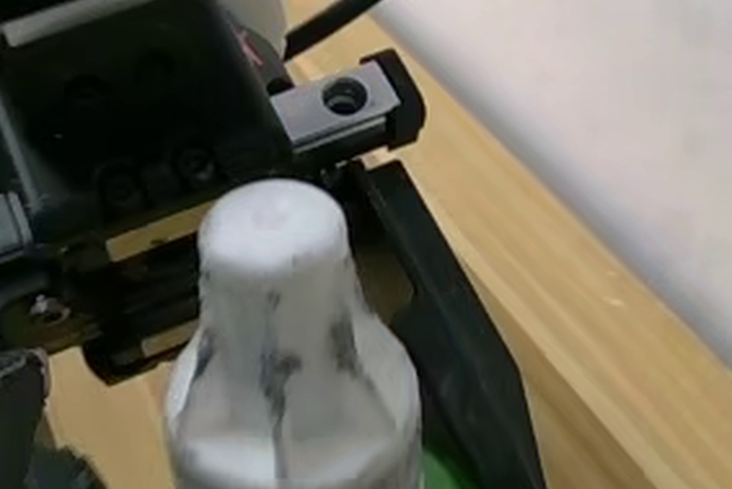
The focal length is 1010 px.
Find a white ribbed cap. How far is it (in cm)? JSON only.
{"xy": [290, 347], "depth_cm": 9.5}
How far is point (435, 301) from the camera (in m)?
0.138
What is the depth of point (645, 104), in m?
0.401
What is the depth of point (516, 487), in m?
0.123
